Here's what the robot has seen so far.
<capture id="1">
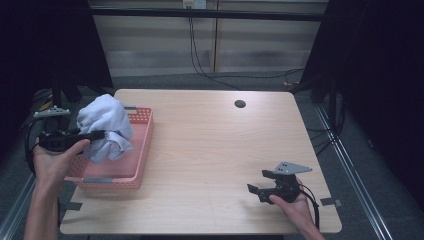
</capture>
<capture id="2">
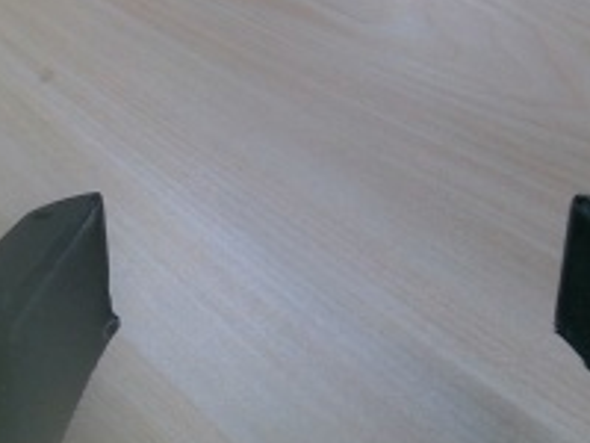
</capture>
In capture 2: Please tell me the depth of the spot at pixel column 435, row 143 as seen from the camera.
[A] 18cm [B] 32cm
[A]
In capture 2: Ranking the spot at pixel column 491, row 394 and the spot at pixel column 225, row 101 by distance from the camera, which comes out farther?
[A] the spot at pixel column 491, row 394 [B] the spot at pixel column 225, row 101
[B]
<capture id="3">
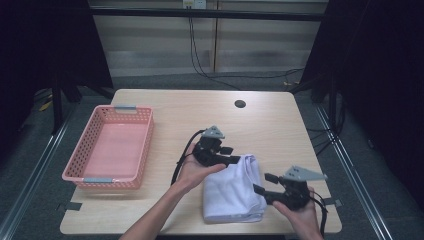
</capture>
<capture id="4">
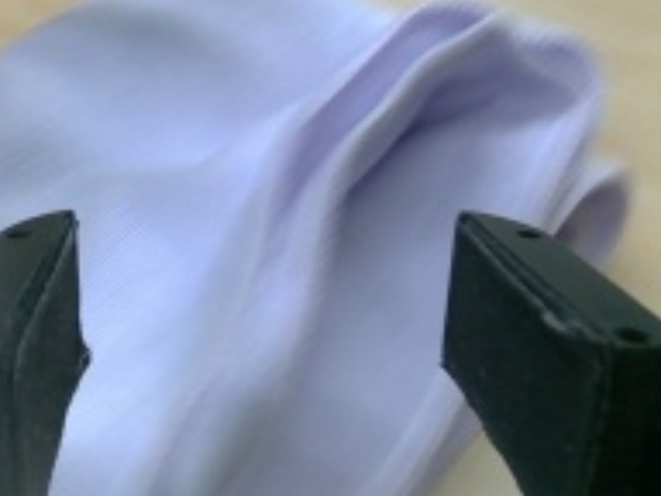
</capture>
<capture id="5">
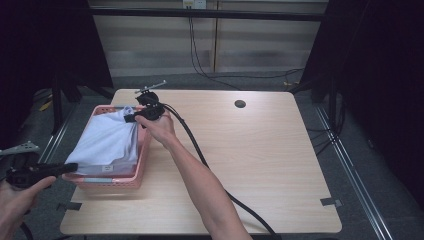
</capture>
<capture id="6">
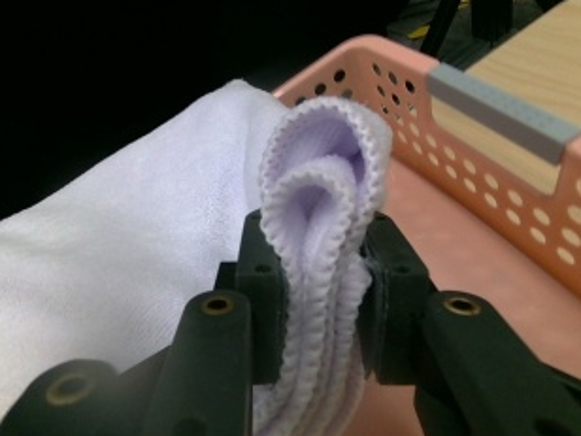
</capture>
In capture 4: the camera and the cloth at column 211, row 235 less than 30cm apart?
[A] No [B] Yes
[B]
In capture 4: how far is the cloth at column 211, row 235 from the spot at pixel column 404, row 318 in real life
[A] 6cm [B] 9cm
[A]
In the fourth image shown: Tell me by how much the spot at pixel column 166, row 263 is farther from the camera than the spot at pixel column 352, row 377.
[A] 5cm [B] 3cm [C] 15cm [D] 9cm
[B]
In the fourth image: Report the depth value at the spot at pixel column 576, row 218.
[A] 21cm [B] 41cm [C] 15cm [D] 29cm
[A]
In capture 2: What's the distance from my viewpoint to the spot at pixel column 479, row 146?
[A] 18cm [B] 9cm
[A]
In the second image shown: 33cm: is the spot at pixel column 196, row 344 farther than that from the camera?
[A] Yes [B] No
[B]
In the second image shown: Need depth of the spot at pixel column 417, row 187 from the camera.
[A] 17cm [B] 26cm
[A]
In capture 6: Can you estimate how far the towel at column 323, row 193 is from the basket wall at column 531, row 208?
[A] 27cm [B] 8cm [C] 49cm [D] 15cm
[D]
